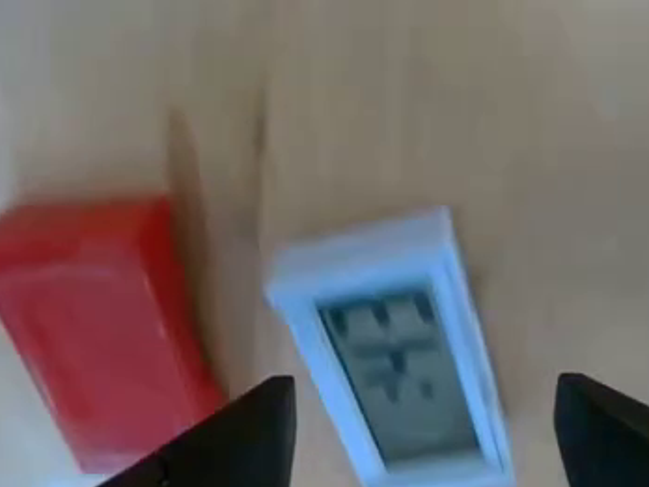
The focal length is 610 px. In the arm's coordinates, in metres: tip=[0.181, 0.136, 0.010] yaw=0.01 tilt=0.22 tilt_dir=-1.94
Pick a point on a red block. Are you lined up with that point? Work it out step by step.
Red block: at (90, 331)
Going straight down, the gripper lands at: (435, 358)
Gap right in the picture ≈ -0.065 m
Gap up in the picture ≈ 0.008 m
Picture right, in the arm's axes = (cos(yaw), sin(yaw)) = (cos(0.01), sin(0.01)) = (1.000, 0.010)
Picture up, in the arm's axes = (-sin(yaw), cos(yaw)) = (-0.010, 1.000)
Move = gap right × picture right + gap up × picture up = -0.065 × (1.000, 0.010) + 0.008 × (-0.010, 1.000) = (-0.065, 0.007) m
Goal = tip + move = (0.181, 0.136) + (-0.065, 0.007) = (0.116, 0.143) m
Length of the move = √((-0.065)² + 0.007²) = 0.065 m
Lined up (within 0.02 m)? 0.065 ≥ 0.02, so no
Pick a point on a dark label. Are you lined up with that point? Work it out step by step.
Dark label: at (398, 377)
Going straight down, the gripper lands at: (435, 358)
Gap right in the picture ≈ -0.007 m
Gap up in the picture ≈ -0.005 m
Picture right, in the arm's axes = (cos(yaw), sin(yaw)) = (cos(0.01), sin(0.01)) = (1.000, 0.010)
Picture up, in the arm's axes = (-sin(yaw), cos(yaw)) = (-0.010, 1.000)
Move = gap right × picture right + gap up × picture up = -0.007 × (1.000, 0.010) + (-0.005) × (-0.010, 1.000) = (-0.007, -0.005) m
Goal = tip + move = (0.181, 0.136) + (-0.007, -0.005) = (0.174, 0.131) m
Length of the move = √((-0.007)² + (-0.005)²) = 0.009 m
Lined up (within 0.02 m)? 0.009 < 0.02, so yes
